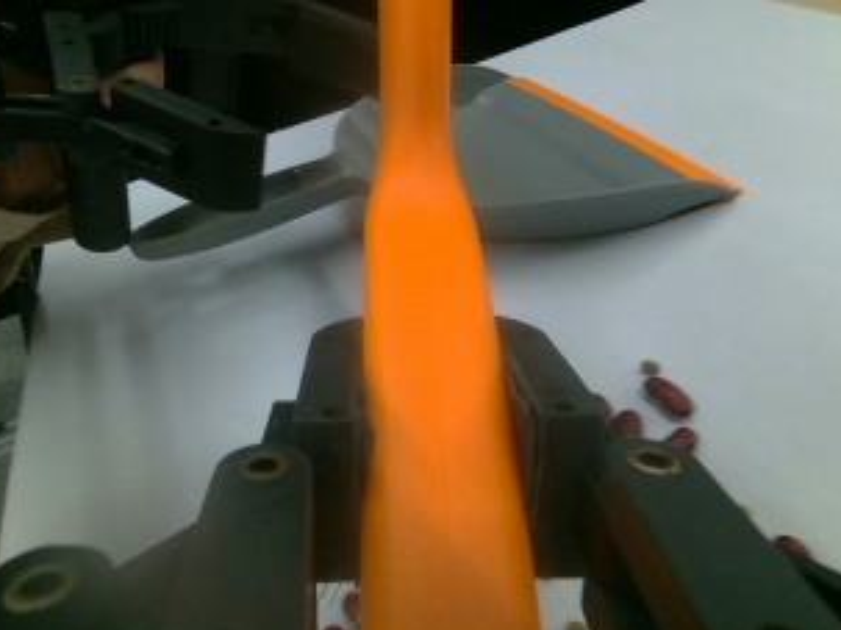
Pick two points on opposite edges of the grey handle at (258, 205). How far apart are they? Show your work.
True span ≈ 10.5 cm
Opposite edges: (135, 250), (352, 172)
Span in pixels = √((352 − 135)² + (250 − 172)²) = 231 px
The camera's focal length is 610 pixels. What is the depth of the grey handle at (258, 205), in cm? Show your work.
Depth = focal length × true span / span in pixels = 610 × 10.5 / 231 = 27.7 cm
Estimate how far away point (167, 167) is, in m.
0.145
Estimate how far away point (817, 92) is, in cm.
30.7
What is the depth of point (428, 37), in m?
0.094
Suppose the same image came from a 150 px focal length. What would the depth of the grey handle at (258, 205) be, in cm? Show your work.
Depth = focal length × true span / span in pixels = 150 × 10.5 / 231 = 6.8 cm
